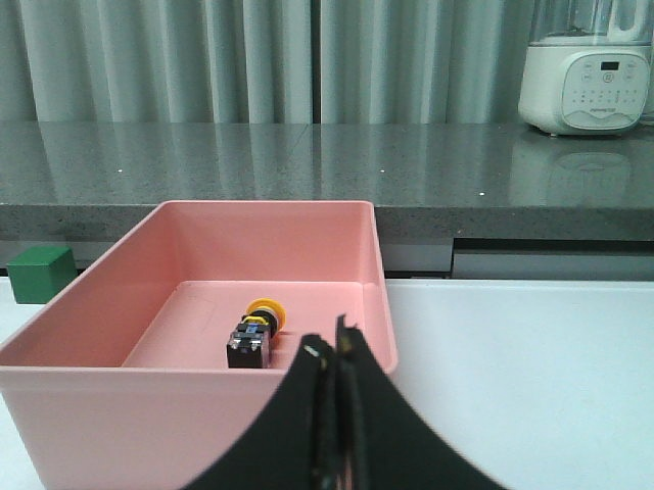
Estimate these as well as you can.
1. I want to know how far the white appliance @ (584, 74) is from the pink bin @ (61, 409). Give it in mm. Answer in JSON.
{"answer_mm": 924}
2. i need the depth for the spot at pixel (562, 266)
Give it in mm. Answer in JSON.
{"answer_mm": 604}
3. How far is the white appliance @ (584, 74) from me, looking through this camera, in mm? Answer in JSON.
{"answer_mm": 883}
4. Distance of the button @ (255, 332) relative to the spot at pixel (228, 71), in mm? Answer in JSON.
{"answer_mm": 871}
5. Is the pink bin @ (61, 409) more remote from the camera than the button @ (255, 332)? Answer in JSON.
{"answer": false}
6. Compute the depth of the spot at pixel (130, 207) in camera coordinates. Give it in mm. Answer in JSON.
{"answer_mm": 584}
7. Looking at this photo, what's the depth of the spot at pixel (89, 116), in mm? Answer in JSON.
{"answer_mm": 1233}
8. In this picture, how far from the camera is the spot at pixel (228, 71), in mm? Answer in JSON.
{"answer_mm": 1153}
